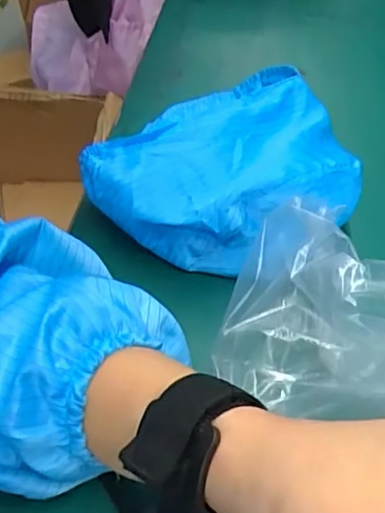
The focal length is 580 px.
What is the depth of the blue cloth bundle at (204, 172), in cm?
42.9
